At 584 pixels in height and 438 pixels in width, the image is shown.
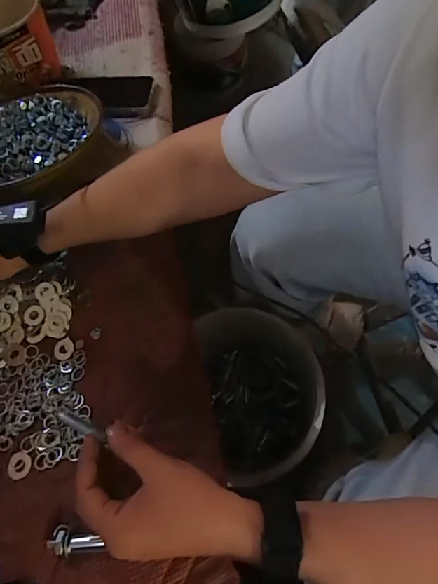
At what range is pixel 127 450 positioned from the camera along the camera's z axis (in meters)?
0.286

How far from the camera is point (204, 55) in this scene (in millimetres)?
1036

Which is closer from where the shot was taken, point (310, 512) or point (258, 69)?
point (310, 512)

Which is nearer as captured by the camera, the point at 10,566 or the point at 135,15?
the point at 10,566

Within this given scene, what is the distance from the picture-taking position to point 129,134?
0.508 meters

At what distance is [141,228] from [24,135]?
23.9 cm

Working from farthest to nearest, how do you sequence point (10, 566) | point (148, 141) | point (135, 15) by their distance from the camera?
point (135, 15) > point (148, 141) > point (10, 566)

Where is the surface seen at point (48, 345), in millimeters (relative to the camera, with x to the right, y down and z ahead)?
(-176, 54, 413)

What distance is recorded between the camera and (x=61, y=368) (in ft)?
1.314

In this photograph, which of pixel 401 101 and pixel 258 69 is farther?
pixel 258 69

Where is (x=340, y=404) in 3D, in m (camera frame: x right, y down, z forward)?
(0.248, 0.224, 0.824)

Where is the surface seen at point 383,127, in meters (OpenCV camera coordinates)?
(0.093, -0.094, 0.217)

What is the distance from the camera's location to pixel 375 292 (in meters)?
0.469

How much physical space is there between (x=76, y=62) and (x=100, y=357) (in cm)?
48.6

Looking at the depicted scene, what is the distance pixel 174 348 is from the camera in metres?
0.439

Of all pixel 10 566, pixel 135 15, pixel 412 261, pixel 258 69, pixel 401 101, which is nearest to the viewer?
pixel 401 101

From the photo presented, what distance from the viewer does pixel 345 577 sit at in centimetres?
26.5

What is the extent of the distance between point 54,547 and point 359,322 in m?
0.592

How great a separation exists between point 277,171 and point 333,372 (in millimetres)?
651

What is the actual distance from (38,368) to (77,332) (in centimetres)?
5.0

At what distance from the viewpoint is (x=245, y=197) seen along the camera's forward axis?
32.4 centimetres

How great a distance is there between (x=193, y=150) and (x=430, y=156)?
0.173m

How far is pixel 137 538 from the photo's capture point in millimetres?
253
